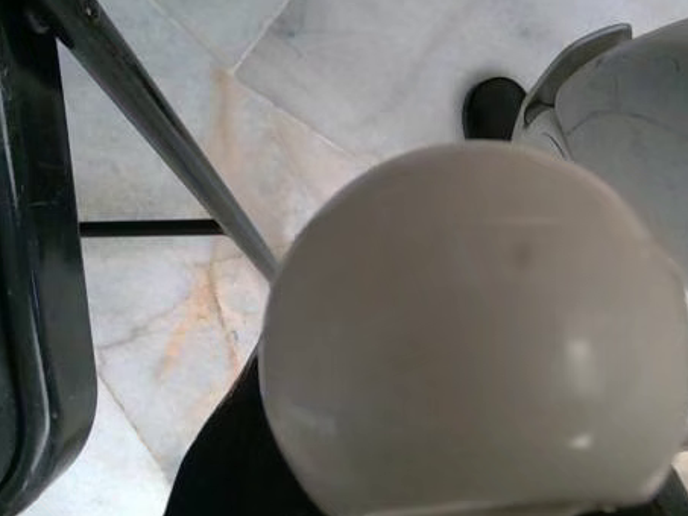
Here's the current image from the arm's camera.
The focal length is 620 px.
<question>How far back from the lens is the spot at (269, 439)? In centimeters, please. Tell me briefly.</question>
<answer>About 6.7 cm.</answer>
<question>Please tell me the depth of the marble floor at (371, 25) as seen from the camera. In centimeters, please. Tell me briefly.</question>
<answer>About 61.0 cm from the camera.</answer>
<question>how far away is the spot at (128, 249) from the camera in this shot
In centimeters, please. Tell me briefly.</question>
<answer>Looks like 70.4 cm.</answer>
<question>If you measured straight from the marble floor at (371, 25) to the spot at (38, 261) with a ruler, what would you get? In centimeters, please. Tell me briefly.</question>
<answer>Just about 44.3 cm.</answer>
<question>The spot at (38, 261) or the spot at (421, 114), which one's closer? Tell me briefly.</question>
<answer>Should be the spot at (38, 261).</answer>
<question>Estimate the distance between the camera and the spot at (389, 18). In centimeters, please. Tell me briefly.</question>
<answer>60.7 cm, roughly.</answer>
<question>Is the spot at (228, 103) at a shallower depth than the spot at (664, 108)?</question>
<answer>no</answer>
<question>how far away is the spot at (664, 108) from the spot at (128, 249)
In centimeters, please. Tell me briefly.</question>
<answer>It's about 63.0 cm.</answer>
